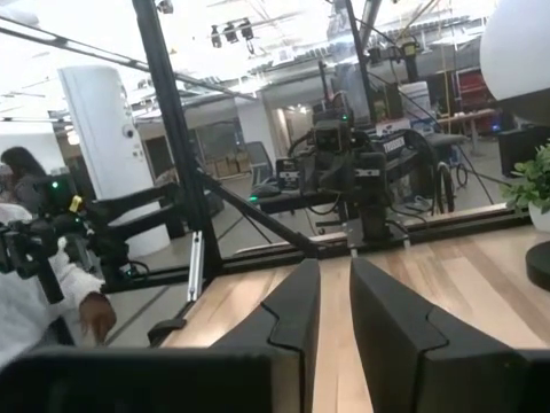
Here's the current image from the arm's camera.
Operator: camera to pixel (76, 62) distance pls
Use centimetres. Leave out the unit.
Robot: 385.6
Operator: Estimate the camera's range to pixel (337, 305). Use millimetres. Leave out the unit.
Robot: 565
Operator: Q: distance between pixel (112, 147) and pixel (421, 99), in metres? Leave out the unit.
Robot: 3.190
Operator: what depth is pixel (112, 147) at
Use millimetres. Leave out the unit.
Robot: 3797
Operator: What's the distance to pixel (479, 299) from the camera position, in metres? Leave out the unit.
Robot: 0.479
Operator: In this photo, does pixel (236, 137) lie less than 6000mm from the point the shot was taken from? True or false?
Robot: true
